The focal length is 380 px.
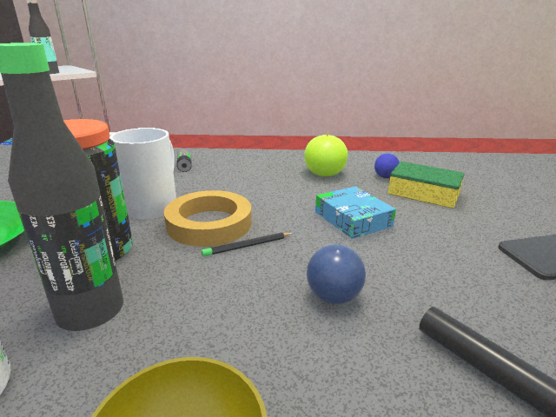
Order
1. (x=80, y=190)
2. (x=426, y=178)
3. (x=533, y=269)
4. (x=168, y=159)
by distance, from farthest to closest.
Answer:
(x=426, y=178), (x=168, y=159), (x=533, y=269), (x=80, y=190)

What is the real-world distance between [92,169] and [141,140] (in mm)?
250

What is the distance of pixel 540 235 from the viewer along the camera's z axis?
1.614 ft

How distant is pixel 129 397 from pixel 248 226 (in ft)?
0.893

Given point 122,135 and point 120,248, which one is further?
point 122,135

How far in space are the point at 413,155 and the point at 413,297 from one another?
470 millimetres

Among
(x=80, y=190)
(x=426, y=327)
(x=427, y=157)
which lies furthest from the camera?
(x=427, y=157)

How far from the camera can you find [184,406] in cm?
26.0

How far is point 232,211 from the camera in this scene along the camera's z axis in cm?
52.8

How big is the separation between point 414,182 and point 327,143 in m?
0.152

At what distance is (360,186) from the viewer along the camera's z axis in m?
0.629

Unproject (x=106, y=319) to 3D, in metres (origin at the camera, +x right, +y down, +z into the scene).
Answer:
(-0.156, 0.101, 0.342)

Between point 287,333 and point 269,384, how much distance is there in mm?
55

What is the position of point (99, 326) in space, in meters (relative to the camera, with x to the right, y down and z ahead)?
(-0.161, 0.106, 0.338)

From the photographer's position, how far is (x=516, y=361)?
0.278 meters

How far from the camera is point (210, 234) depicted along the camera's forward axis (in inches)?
17.76

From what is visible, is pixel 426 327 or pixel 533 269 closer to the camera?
pixel 426 327

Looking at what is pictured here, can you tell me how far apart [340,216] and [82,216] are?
30.4cm

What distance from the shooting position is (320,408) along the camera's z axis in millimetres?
270

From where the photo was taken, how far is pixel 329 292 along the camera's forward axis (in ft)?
1.123

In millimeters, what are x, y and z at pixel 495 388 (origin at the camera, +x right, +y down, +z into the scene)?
(166, 137, 287)

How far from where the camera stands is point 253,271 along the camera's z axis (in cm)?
41.4

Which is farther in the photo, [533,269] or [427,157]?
[427,157]
